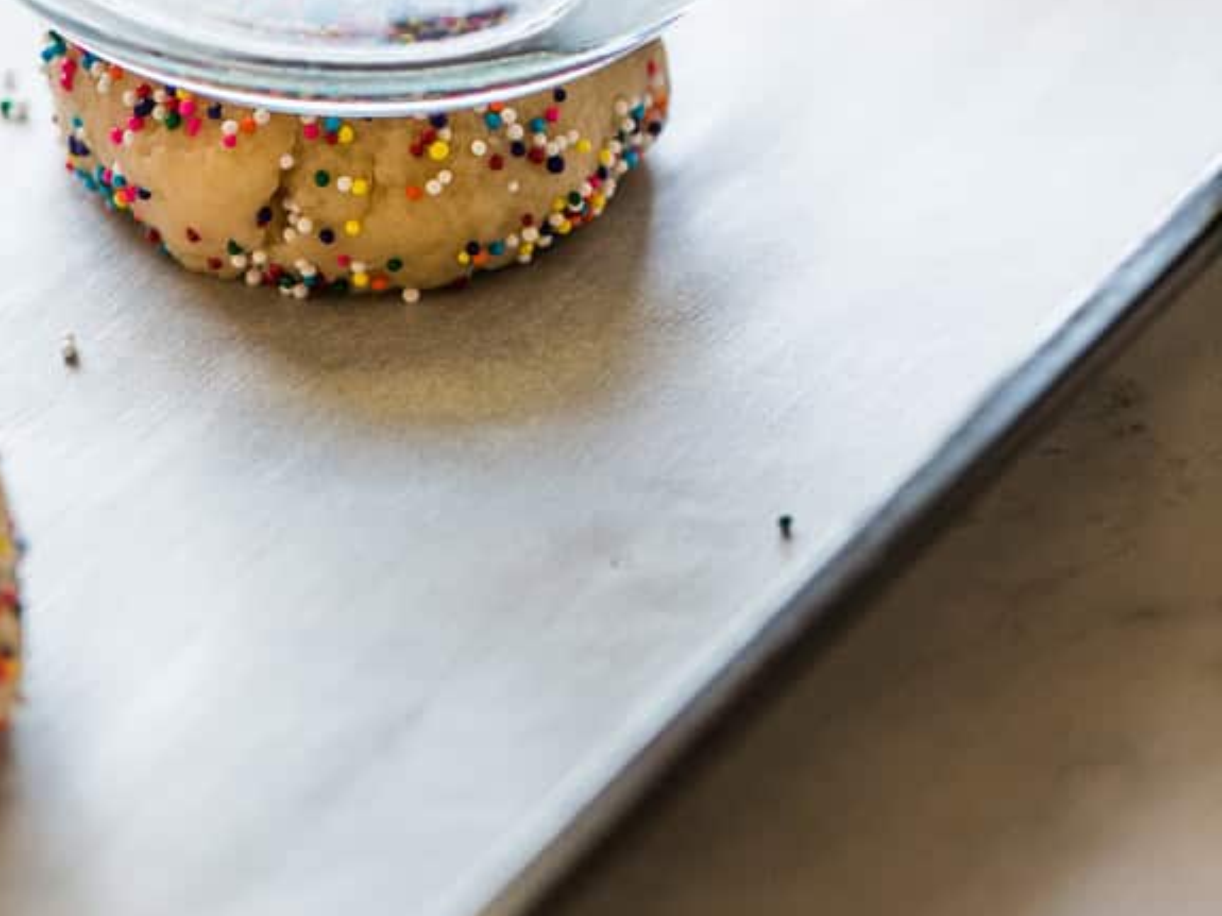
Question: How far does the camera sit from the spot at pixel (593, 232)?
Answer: 44.1 cm.

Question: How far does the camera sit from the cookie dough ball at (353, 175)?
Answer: 42.4 cm.

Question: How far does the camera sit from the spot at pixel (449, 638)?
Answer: 40.2 cm.

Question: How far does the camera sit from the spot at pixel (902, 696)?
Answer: 40.3 cm.

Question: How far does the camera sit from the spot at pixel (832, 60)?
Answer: 46.2 cm.

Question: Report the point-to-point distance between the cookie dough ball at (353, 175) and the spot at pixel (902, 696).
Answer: 6.5 cm.

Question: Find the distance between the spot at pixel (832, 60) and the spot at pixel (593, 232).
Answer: 3.4 cm.

